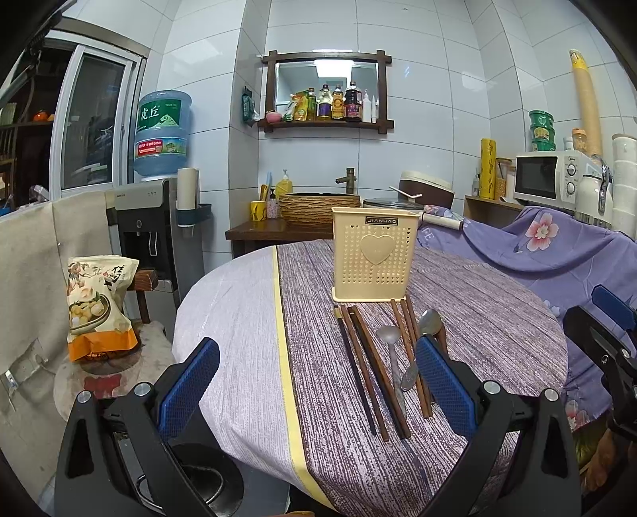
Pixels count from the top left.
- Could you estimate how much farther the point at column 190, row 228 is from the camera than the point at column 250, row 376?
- I'd say 653 mm.
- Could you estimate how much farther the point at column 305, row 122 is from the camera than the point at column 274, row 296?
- I'd say 736 mm.
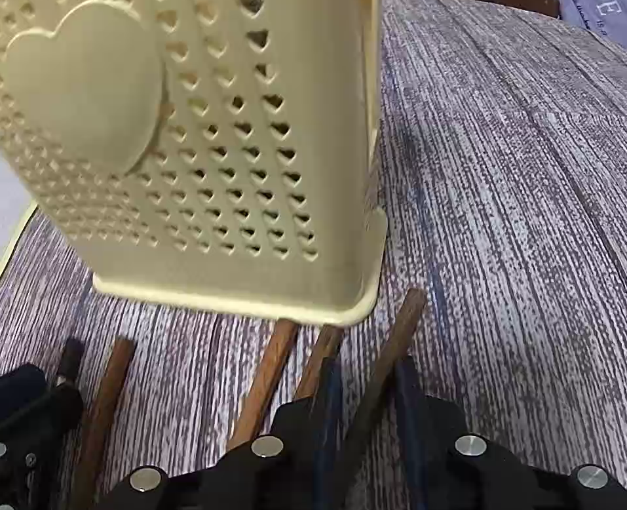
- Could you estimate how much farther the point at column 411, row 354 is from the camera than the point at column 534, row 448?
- I'd say 30 mm.
